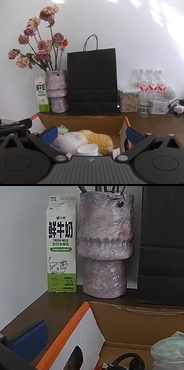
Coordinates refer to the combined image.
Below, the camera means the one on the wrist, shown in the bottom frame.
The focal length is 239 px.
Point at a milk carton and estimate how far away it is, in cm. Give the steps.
Location: (62, 244)
Edge pixels: (61, 196), (61, 291)
Span in pixels = 291 − 196 = 95 px
Actual span ≈ 23.4 cm
Distance from the camera = focal length × actual span / span in pixels = 239 × 23.4 / 95 = 58.9 cm
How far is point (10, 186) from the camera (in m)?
0.63
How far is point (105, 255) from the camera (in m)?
0.51
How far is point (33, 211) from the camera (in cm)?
63.5
